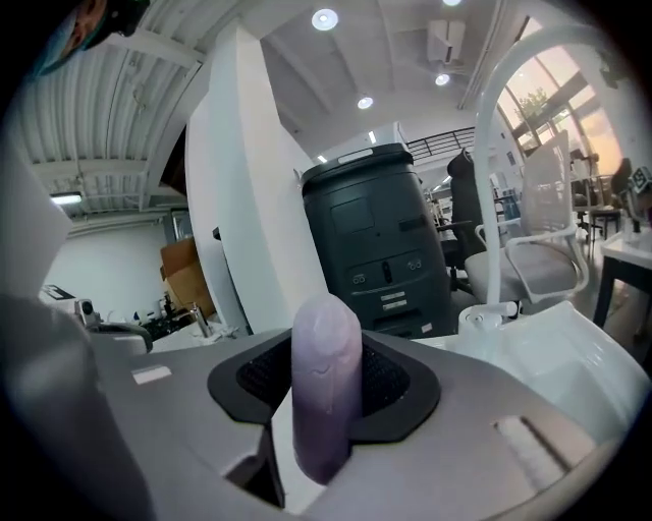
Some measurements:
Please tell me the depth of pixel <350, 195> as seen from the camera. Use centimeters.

57.2cm

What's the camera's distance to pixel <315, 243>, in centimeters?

64.9cm

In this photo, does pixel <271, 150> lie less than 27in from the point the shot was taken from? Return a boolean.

true

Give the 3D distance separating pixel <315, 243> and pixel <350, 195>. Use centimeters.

24.4cm

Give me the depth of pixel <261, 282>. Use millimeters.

407mm

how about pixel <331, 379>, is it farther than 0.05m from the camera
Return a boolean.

true

